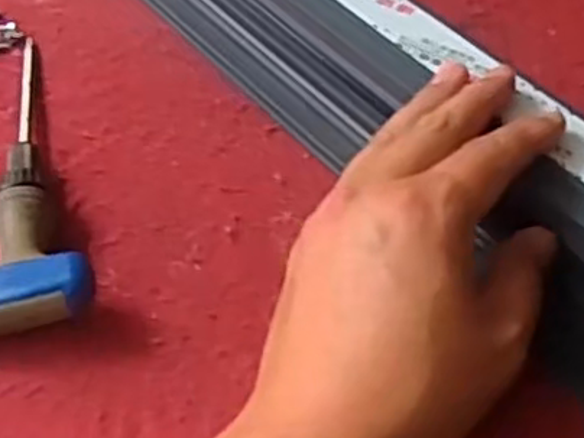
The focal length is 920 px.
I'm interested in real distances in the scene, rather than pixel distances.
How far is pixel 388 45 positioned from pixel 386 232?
0.143 metres

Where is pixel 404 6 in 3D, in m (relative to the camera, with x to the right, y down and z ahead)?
(0.057, -0.108, 0.465)

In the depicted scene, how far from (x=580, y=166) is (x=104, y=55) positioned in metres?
0.274

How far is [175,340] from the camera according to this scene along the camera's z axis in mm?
395

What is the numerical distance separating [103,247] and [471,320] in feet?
0.587

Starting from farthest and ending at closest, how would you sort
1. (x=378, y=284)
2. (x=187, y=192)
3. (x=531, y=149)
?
(x=187, y=192) → (x=531, y=149) → (x=378, y=284)

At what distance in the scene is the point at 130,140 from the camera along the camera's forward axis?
1.553 feet

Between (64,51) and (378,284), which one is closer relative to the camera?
(378,284)

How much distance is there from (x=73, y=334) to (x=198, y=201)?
9.4 cm

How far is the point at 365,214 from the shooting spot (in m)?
0.341

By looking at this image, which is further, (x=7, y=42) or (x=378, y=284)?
(x=7, y=42)

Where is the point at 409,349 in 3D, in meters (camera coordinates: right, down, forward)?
(0.040, 0.044, 0.318)

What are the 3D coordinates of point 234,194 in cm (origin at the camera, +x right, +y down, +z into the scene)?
(-2.8, -1.2, 45.4)

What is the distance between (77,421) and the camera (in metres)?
0.365

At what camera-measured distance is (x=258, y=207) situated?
1.473 ft

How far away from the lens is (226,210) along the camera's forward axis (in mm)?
446

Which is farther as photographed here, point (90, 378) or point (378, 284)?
point (90, 378)

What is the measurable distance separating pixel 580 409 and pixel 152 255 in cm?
19.4

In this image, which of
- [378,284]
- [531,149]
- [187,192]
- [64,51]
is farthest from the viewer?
[64,51]

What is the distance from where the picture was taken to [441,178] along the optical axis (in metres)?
0.346

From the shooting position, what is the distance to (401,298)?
0.323 metres

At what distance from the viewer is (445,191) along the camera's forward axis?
0.341 m

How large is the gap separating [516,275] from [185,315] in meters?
0.141
